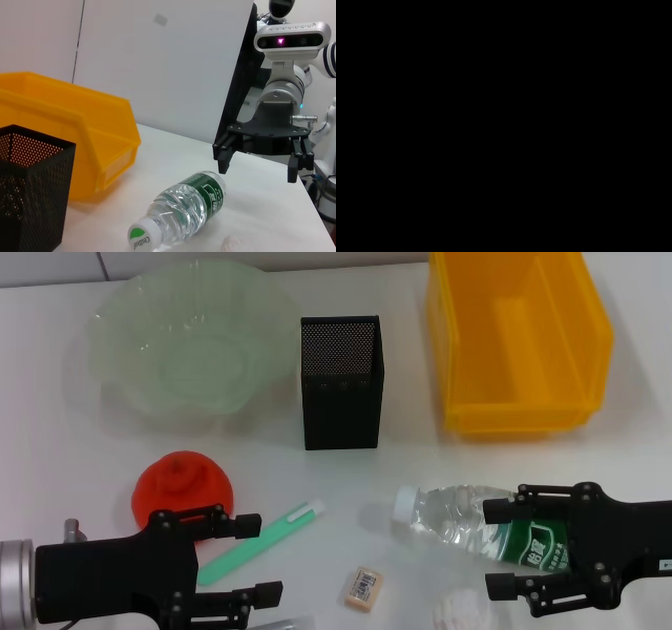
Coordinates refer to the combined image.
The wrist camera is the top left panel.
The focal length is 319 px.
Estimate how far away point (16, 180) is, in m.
0.242
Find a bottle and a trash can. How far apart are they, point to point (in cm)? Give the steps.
Bottle: at (183, 210), depth ≈ 35.5 cm
Trash can: at (44, 192), depth ≈ 27.1 cm
Offset across the image ≈ 12.8 cm
Depth offset = 35.5 - 27.1 = 8.4 cm
Distance = √(offset across the image² + depth offset²) = √(12.8² + 8.4²) = 15.3 cm
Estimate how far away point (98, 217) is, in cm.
39.1
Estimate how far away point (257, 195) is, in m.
0.560
